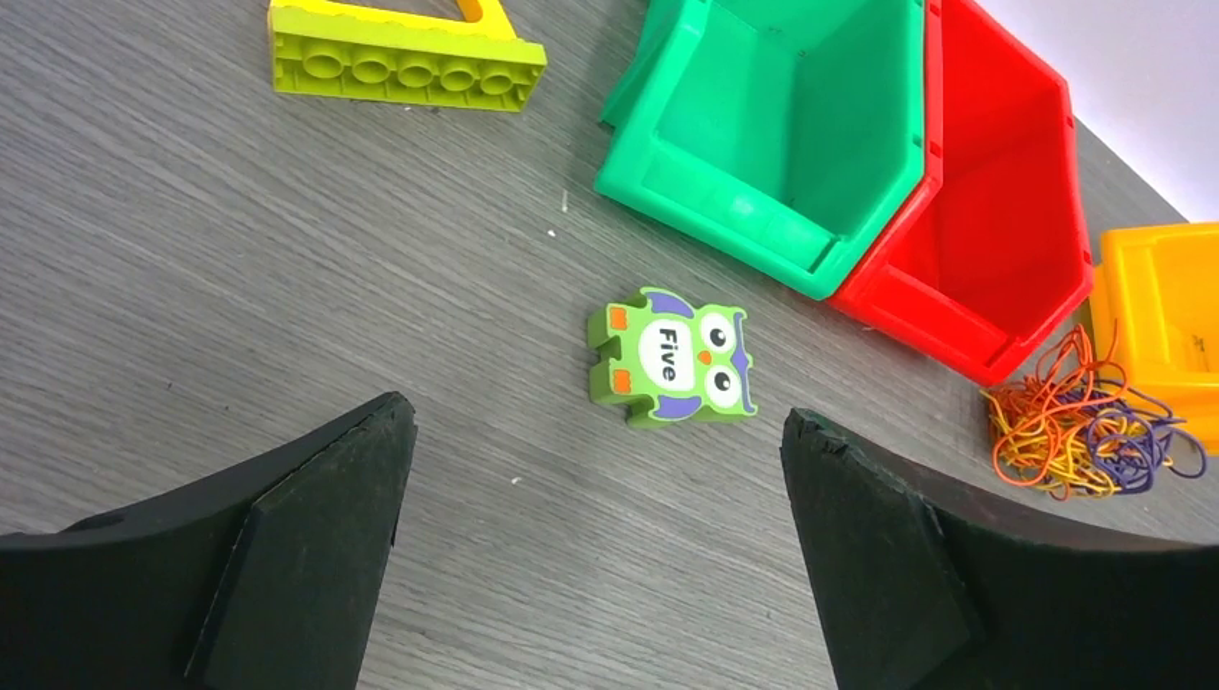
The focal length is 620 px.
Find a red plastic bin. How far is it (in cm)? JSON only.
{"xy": [971, 279], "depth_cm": 35.1}
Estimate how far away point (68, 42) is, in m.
0.197
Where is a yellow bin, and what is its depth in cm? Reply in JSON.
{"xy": [1157, 273], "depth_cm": 44.9}
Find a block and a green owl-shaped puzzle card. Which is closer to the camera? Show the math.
Block: pixel (365, 53), depth ≈ 21.5 cm
Green owl-shaped puzzle card: pixel (670, 370), depth ≈ 24.5 cm
Depths: 21.5 < 24.5
Closer to the camera: block
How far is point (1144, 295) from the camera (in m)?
0.410
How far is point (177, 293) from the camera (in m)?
0.191
